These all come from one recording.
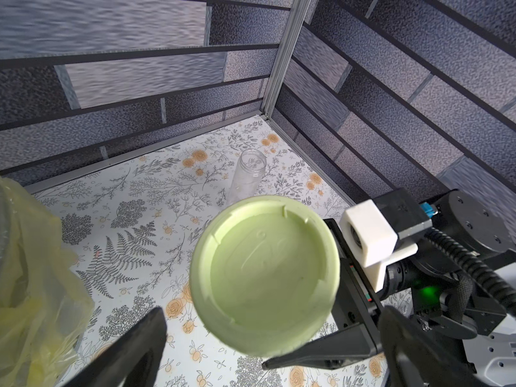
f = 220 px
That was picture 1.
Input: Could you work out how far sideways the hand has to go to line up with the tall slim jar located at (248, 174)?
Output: 40mm left, more or less.
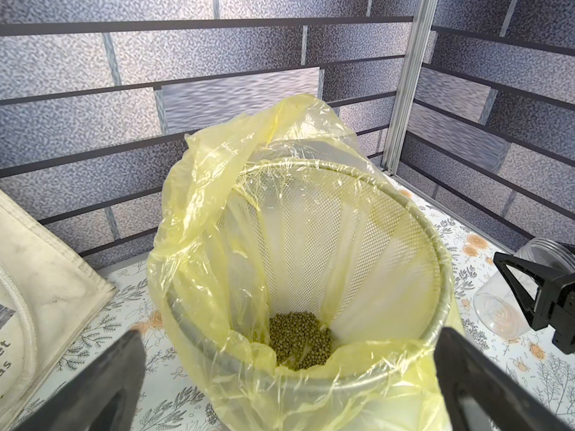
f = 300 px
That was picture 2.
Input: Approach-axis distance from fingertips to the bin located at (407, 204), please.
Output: 188mm in the pointing direction.
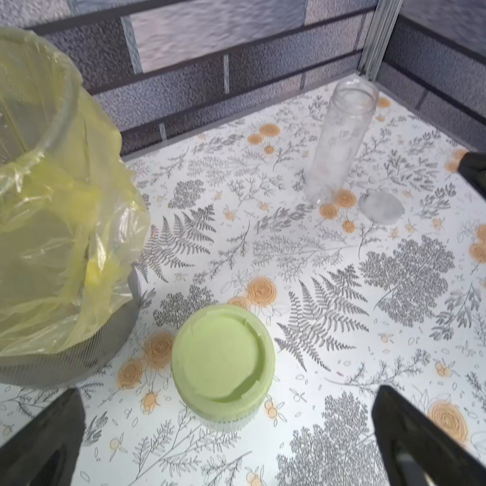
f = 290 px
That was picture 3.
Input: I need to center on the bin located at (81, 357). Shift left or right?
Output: I'm going with left.
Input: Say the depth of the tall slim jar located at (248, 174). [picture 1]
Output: Around 413mm.
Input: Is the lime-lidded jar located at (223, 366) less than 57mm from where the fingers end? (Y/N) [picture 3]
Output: N
